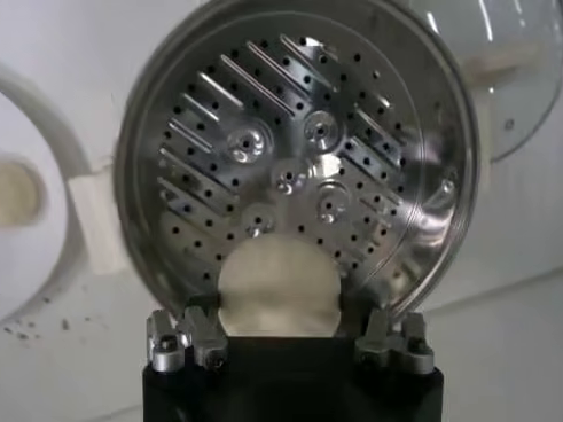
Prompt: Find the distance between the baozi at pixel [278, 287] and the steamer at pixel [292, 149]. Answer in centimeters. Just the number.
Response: 16.7

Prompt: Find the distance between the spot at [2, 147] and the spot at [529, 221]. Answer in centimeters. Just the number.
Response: 76.3

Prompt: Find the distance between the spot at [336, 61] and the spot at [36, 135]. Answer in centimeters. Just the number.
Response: 34.2

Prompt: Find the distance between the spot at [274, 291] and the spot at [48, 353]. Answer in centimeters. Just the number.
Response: 43.9

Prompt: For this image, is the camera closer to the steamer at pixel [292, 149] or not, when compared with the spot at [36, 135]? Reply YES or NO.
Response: YES.

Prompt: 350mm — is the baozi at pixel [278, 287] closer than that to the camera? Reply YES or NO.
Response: YES.

